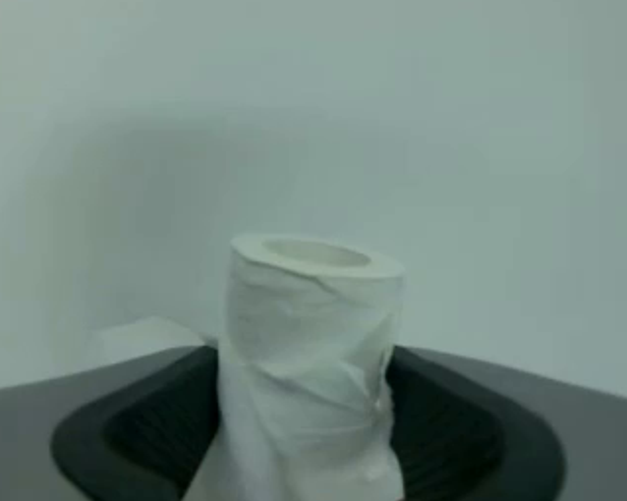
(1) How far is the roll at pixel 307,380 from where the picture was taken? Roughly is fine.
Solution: About 8 centimeters.
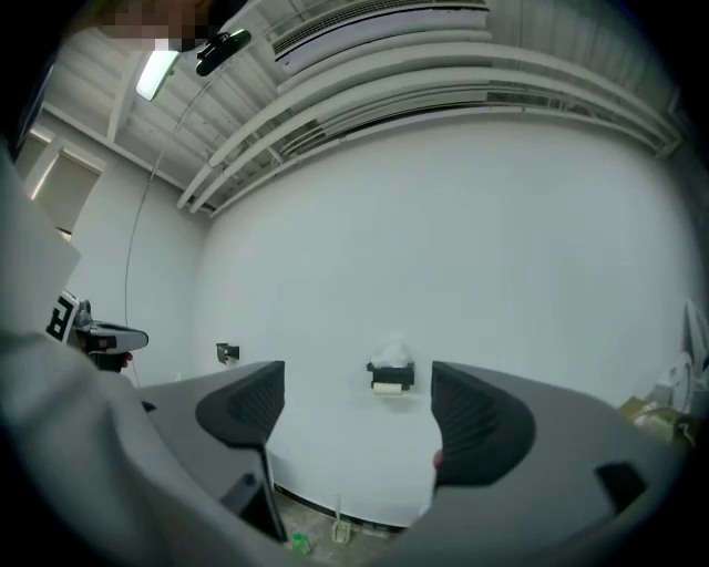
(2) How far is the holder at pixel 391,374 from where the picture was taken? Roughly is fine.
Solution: About 55 centimeters.
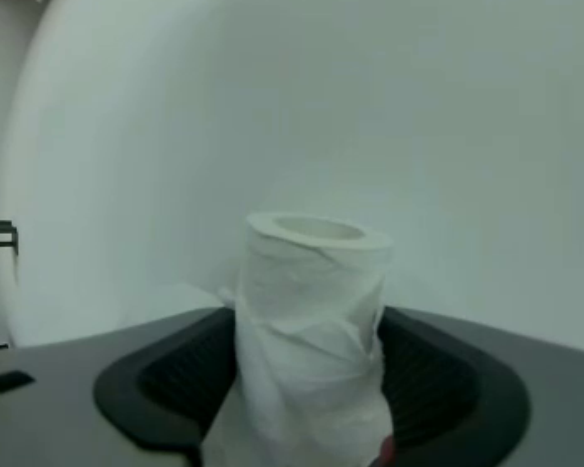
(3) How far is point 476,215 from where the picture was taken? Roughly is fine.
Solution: About 11 centimeters.
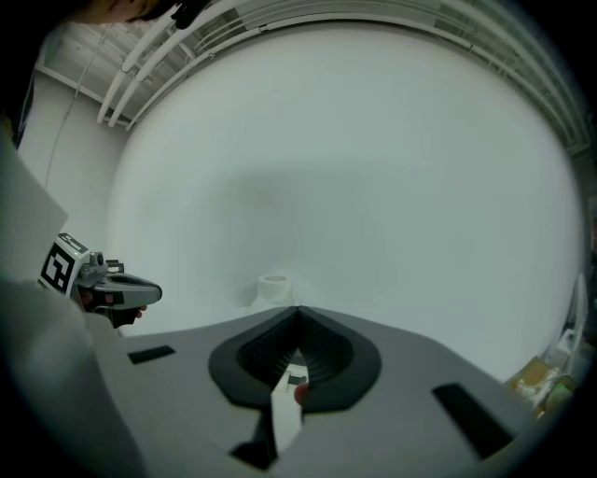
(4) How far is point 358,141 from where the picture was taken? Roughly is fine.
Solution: About 24 centimeters.
